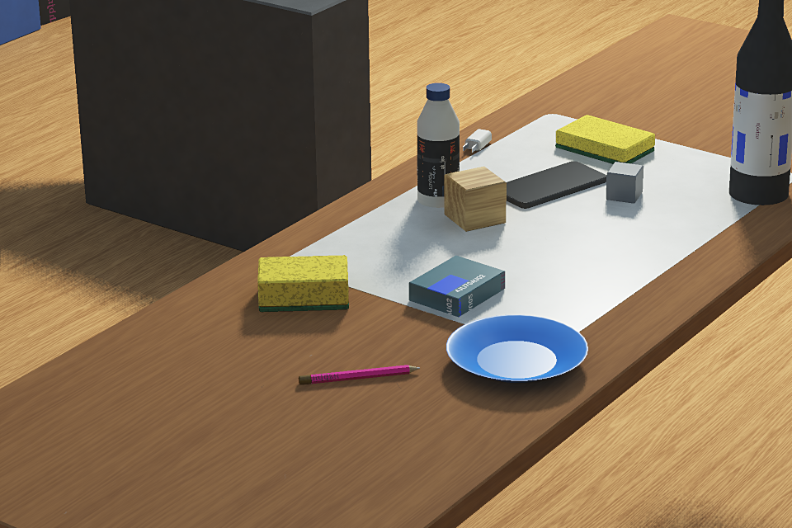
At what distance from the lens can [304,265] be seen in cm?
247.8

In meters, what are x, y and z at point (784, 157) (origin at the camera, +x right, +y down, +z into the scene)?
(0.490, -0.135, 2.692)

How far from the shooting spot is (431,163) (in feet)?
8.831

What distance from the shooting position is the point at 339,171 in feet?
13.072

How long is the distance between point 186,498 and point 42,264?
6.725 ft

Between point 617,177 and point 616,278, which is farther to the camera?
point 617,177

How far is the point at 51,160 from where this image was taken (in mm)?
4540

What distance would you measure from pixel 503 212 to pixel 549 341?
334mm

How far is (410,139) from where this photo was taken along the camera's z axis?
4.623 metres

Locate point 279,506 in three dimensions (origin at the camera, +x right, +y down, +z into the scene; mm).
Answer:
(-114, 236, 2081)

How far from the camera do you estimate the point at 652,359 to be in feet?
7.780

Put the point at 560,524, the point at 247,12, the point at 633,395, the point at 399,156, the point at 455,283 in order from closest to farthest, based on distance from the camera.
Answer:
the point at 455,283 → the point at 560,524 → the point at 633,395 → the point at 247,12 → the point at 399,156

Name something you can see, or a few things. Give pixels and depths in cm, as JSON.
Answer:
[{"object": "sponge", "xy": [605, 140], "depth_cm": 284.5}, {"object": "plate", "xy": [516, 347], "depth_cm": 236.2}]

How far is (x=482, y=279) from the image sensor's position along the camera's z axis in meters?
2.473

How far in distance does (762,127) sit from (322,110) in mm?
1366

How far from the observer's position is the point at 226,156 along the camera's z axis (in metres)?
4.045

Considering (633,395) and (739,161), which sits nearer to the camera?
(739,161)

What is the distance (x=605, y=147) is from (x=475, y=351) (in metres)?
0.576
